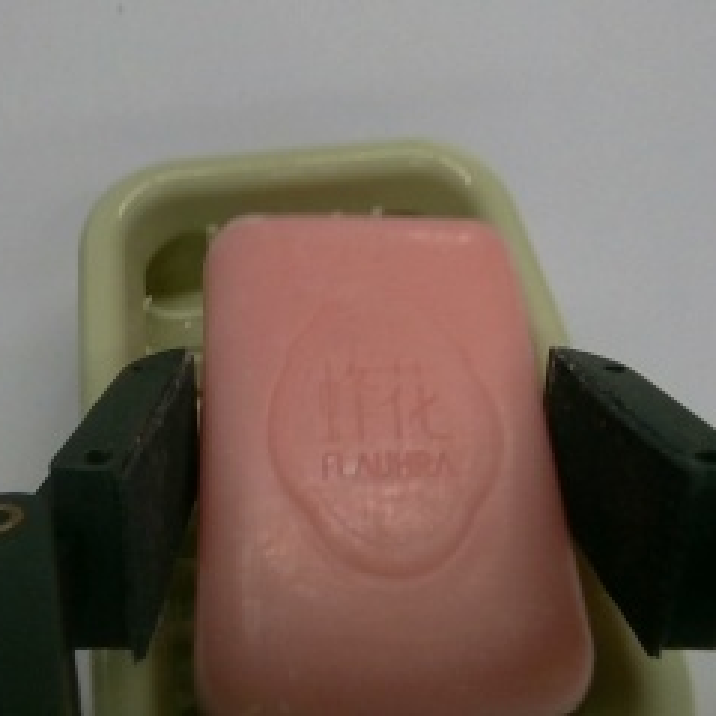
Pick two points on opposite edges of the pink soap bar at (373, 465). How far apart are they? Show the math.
Actual span: about 4.4 cm
Edges: (201, 465), (553, 465)
Apparent span = 553 - 201 = 352 px
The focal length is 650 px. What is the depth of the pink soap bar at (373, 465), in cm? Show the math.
Depth = focal length * actual span / apparent span = 650 * 4.4 / 352 = 8.1 cm
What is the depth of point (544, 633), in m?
0.073
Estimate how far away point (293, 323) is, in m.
0.083
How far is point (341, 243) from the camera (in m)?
0.089
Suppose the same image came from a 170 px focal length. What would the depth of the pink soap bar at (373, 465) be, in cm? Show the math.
Depth = focal length * actual span / apparent span = 170 * 4.4 / 352 = 2.1 cm
